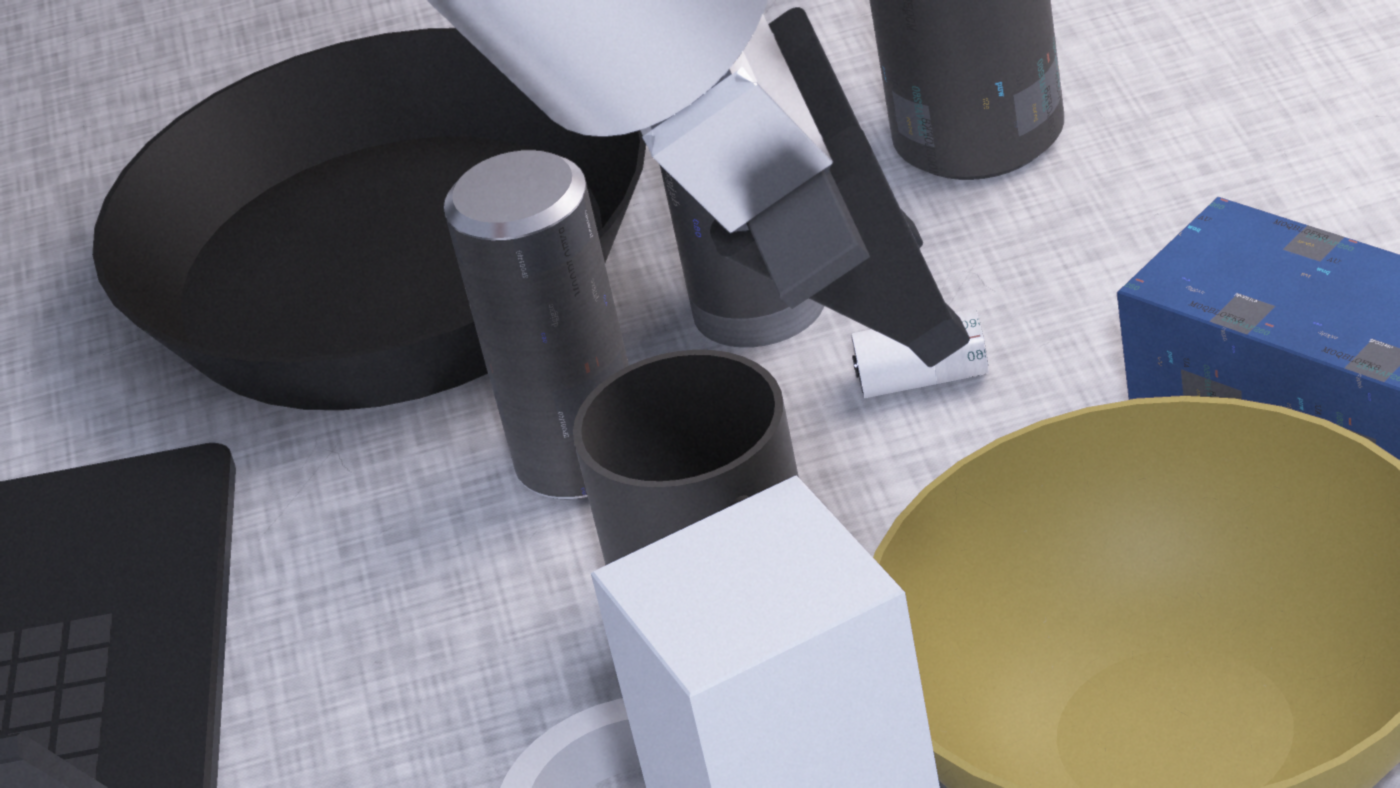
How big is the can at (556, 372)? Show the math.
True size ≈ 13.9 cm
Opposite edges: (504, 154), (586, 497)
Size in pixels = sqrt((586 - 504)^2 + (497 - 154)^2) = 353 px
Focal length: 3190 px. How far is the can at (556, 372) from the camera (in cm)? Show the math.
Distance = focal length * true size / size in pixels = 3190 * 13.9 / 353 = 125.6 cm
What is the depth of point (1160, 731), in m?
1.080
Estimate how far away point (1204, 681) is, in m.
1.095
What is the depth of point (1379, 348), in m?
1.109
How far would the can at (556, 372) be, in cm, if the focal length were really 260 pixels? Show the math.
Distance = focal length * true size / size in pixels = 260 * 13.9 / 353 = 10.2 cm
